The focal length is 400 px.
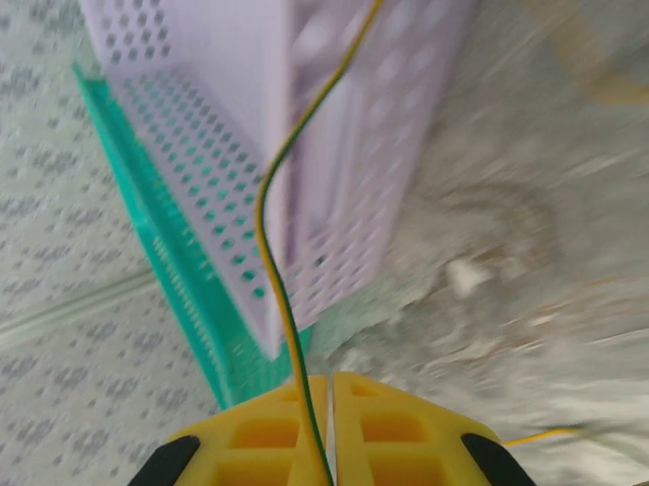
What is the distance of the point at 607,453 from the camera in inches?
6.04

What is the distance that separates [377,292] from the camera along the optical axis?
259mm

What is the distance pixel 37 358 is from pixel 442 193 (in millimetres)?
768

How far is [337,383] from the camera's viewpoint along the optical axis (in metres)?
0.084

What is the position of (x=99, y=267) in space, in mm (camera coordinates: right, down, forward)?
(-403, 43, 701)

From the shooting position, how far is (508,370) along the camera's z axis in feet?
0.600

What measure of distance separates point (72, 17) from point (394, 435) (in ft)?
1.622

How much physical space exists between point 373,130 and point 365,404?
9.4cm

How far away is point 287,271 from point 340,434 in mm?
92

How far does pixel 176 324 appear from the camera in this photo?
744 millimetres

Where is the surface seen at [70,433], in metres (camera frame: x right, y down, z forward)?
(-0.403, 0.301, 0.618)

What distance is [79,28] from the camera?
405 millimetres

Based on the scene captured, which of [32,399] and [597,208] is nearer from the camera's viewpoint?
[597,208]

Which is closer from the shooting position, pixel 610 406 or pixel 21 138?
pixel 610 406

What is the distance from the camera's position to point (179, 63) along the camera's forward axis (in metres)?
0.392

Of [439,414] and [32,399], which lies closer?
[439,414]

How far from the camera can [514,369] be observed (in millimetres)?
180
